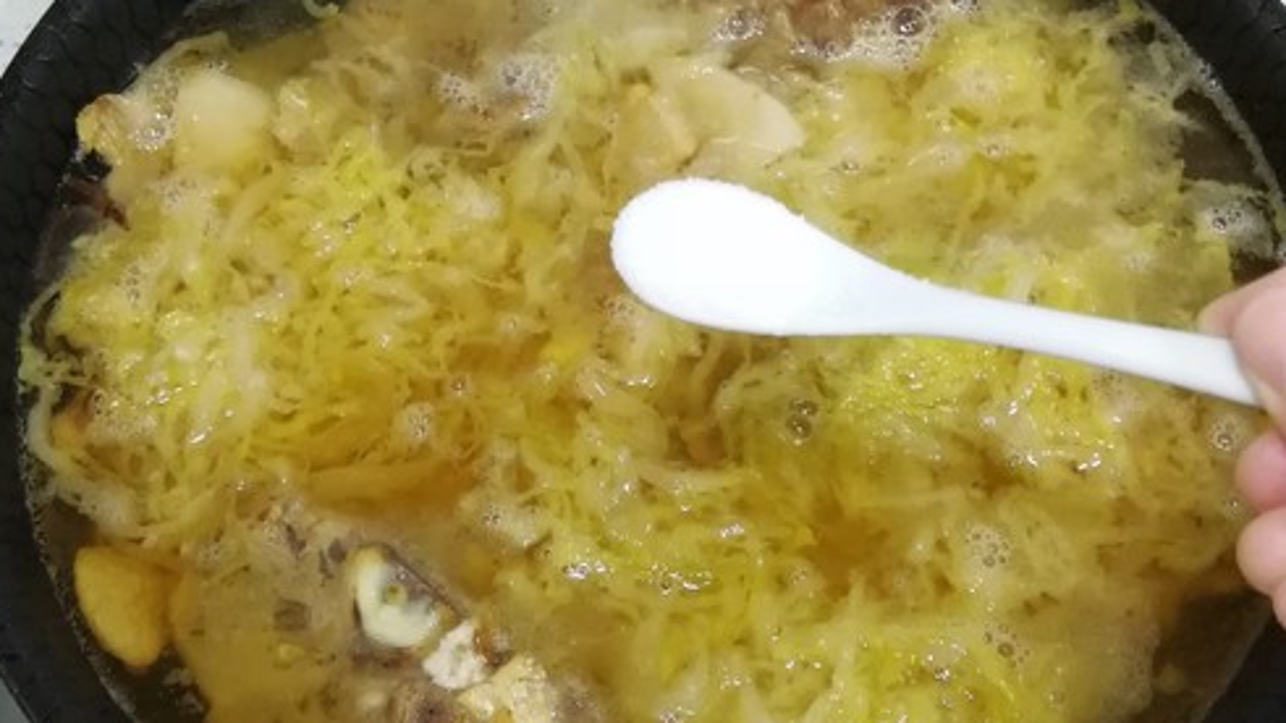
(1) What's the camera depth reading for the white spoon seen at x=863, y=292? [inches]
Solution: 17.9 inches.
(2) For this image, is the spot at x=781, y=643 less than 31 inches away from the camera?
Solution: Yep.
(3) what is distance of the spot at x=907, y=695 to the camera
[inches]
Solution: 18.3 inches.
